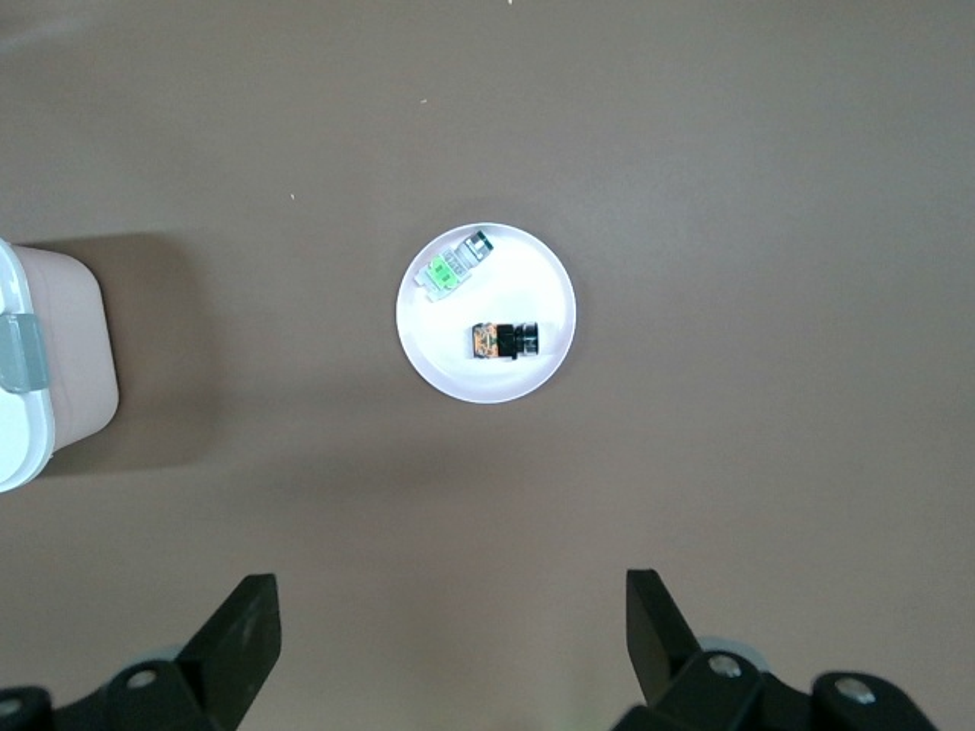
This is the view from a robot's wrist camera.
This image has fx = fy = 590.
The side of the image the white lidded box at pixel (52, 364) must move toward to reach the pink plate at pixel (533, 284) is the right.
Compared with the white lidded box at pixel (52, 364), the orange switch sits to the right in the photo.
